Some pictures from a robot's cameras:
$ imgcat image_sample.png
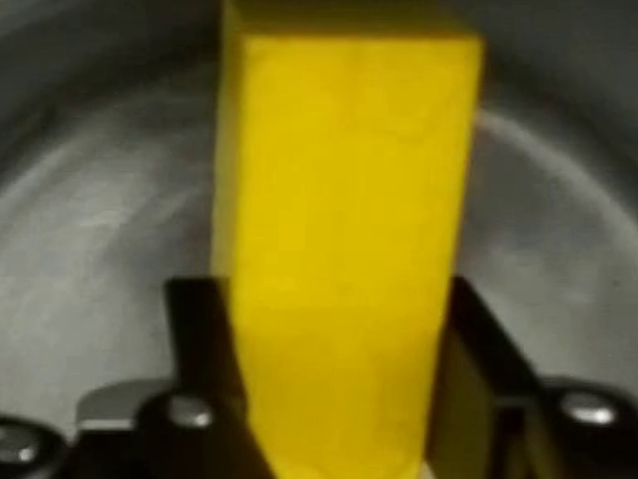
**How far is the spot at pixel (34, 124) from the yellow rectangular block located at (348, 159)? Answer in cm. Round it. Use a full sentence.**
distance from the spot at pixel (34, 124) to the yellow rectangular block located at (348, 159) is roughly 7 centimetres

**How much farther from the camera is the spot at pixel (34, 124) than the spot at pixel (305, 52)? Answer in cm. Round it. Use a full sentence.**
The distance from the camera to the spot at pixel (34, 124) exceeds that to the spot at pixel (305, 52) by 5 centimetres.

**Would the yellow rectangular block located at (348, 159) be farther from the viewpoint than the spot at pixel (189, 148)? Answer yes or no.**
no

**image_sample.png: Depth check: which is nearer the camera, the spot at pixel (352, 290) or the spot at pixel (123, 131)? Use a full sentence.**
Between the spot at pixel (352, 290) and the spot at pixel (123, 131), the lens is nearest to the spot at pixel (352, 290).

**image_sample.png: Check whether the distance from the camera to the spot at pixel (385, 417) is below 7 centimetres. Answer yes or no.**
no

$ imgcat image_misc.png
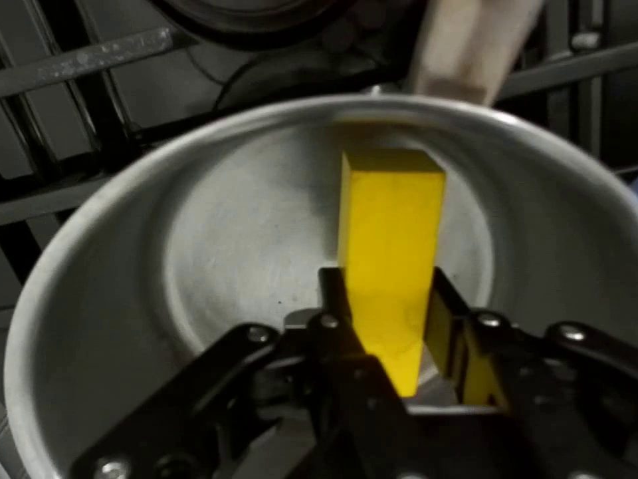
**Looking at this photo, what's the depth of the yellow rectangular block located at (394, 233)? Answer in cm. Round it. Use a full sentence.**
Seen from the camera, the yellow rectangular block located at (394, 233) lies at a depth of 15 centimetres.

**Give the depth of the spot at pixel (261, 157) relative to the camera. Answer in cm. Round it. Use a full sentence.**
Along the camera's viewing axis, the spot at pixel (261, 157) is 20 centimetres out.

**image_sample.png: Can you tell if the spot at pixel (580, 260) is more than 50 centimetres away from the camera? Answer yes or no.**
no

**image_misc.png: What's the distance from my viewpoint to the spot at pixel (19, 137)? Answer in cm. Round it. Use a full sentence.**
From where the picture was taken, the spot at pixel (19, 137) is about 22 centimetres away.

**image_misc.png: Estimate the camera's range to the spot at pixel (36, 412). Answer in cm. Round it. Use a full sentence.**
The depth of the spot at pixel (36, 412) is 14 centimetres.

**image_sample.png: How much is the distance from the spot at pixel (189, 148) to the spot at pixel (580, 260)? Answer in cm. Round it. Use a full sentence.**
The real-world distance between the spot at pixel (189, 148) and the spot at pixel (580, 260) is approximately 7 centimetres.

